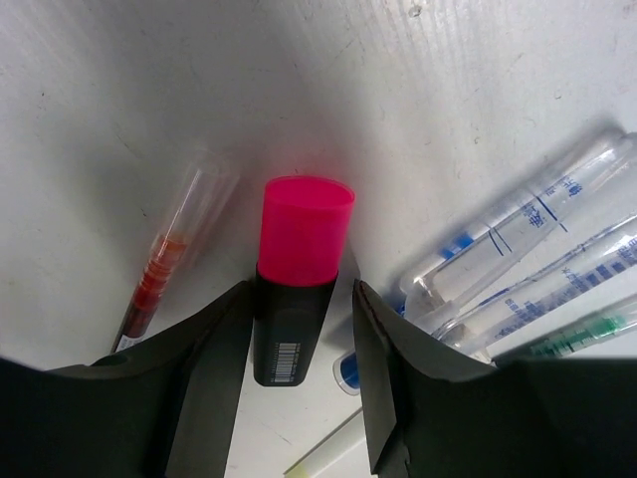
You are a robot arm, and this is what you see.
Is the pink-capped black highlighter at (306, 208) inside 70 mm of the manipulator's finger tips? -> Yes.
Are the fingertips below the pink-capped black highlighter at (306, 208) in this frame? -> Yes.
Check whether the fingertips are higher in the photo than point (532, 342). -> Yes.
